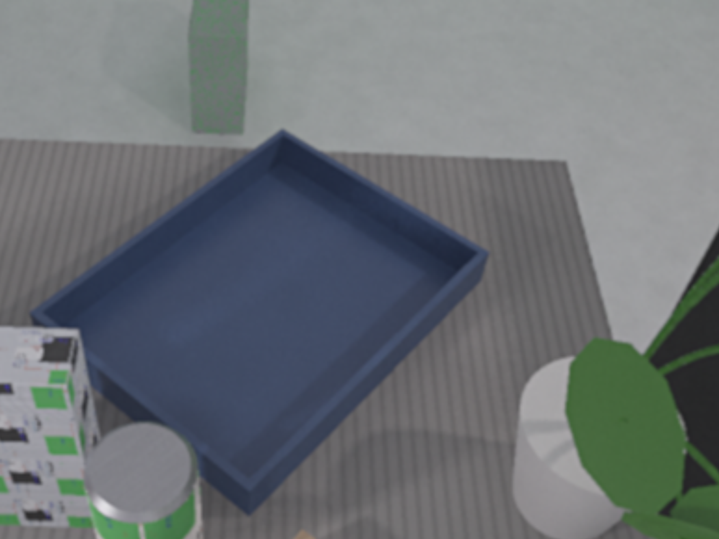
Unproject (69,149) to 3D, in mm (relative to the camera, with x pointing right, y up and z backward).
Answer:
(-274, 113, -890)

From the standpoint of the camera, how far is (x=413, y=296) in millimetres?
808

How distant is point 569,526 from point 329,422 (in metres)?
0.179

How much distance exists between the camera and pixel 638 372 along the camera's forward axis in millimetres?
461

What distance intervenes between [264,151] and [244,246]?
9.6cm

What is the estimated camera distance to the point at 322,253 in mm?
830

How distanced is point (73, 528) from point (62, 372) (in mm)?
173

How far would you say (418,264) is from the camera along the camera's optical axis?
0.832 meters

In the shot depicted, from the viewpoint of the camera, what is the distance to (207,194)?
0.823m

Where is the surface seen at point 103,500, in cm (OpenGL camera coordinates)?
(-14.4, -13.0, -52.8)

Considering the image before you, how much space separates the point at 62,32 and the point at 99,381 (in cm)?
193.1

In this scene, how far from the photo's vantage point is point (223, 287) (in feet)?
2.605

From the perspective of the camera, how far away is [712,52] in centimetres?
260.4

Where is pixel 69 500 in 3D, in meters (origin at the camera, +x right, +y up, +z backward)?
(-0.190, -0.152, -0.614)

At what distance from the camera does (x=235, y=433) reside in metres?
0.702

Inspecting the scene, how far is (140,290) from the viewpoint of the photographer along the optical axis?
2.566ft
